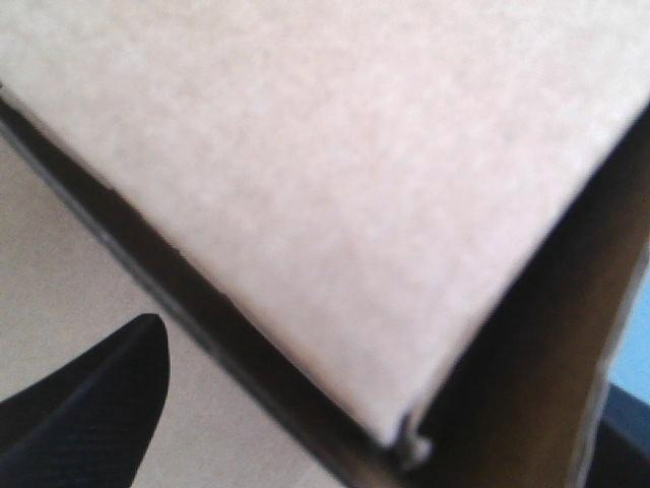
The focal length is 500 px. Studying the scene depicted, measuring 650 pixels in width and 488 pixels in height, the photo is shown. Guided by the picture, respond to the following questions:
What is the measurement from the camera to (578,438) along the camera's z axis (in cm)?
8.4

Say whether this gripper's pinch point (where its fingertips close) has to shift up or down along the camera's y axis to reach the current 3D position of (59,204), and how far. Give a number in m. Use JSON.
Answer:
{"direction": "up", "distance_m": 0.041}

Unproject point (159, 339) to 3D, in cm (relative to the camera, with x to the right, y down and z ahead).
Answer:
(-3.8, 2.7, 11.6)

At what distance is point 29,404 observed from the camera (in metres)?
0.08

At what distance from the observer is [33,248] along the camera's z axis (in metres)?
0.27

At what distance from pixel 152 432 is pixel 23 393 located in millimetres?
38

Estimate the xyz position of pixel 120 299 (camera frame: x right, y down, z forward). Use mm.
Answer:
(-104, 40, 258)

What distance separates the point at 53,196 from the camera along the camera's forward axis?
27.6 centimetres

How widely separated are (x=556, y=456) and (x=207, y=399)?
184 millimetres

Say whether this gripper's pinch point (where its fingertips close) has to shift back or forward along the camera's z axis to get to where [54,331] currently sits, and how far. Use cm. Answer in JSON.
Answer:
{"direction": "forward", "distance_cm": 13.7}

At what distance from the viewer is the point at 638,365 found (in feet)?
0.73

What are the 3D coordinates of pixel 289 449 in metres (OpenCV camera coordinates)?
(-0.016, 0.105, 0.232)

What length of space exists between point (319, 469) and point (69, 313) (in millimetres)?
147

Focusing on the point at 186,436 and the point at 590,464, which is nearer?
the point at 590,464

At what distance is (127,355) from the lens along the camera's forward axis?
99mm

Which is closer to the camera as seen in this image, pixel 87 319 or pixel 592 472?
pixel 592 472

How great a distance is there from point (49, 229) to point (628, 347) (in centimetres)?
29.1

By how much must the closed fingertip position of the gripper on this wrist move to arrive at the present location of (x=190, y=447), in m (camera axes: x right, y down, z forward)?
(-0.064, 0.075, 0.115)

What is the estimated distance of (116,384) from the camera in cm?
9.5

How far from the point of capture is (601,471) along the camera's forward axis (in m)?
0.08

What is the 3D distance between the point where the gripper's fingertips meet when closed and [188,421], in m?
0.15

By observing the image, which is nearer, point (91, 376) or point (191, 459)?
point (91, 376)

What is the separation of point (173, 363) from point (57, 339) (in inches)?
2.48

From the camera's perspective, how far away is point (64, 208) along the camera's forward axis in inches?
10.76

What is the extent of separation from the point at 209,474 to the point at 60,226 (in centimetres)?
14.9
